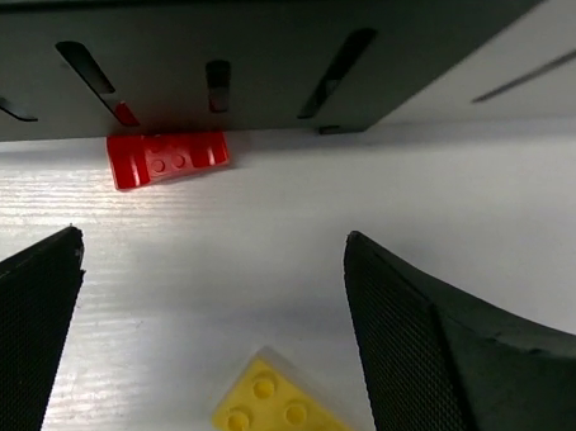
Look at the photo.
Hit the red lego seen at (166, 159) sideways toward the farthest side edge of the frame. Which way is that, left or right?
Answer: right
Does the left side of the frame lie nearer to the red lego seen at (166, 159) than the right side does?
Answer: yes
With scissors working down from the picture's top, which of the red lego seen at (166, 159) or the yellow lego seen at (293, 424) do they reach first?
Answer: the red lego
